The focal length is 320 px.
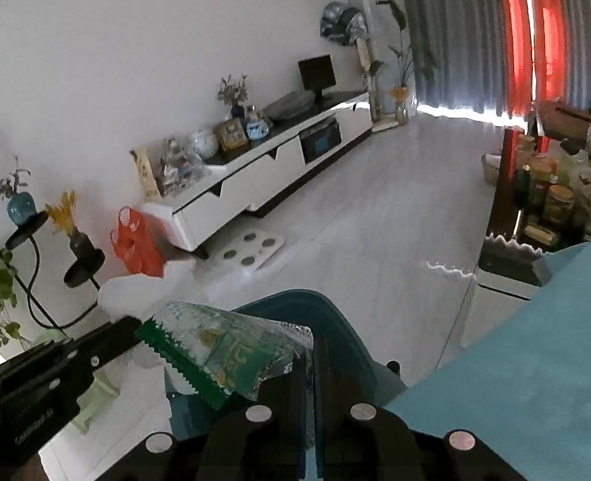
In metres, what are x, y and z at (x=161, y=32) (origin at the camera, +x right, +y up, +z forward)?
(-0.807, 1.274, 1.494)

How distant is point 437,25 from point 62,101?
11.376 ft

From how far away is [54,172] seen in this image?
125.6cm

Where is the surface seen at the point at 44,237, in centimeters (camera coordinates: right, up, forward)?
(-126.4, 5.7, 123.1)

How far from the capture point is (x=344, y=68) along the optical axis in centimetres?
285.0

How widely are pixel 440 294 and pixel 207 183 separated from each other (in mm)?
1271

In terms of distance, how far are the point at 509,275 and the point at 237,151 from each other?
157.6 centimetres

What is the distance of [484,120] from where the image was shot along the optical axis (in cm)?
292.3

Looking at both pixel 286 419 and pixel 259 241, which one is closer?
pixel 286 419

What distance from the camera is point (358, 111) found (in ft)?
8.642

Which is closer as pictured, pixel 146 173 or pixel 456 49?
pixel 146 173

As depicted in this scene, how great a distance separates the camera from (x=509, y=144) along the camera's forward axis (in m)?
1.233

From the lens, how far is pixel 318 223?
180.1cm

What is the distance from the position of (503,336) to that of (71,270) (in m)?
1.644

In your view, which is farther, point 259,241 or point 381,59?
point 381,59

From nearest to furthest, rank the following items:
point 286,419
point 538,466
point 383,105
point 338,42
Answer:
point 286,419
point 538,466
point 338,42
point 383,105

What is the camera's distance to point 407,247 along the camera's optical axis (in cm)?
148.3

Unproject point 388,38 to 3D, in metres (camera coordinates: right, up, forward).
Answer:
(0.912, 2.096, 2.678)

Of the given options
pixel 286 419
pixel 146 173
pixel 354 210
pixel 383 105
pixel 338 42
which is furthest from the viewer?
pixel 383 105

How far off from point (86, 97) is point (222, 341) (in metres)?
1.790

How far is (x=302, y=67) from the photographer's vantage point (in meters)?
2.388

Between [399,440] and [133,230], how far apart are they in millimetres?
1598

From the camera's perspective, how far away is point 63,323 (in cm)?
136.2
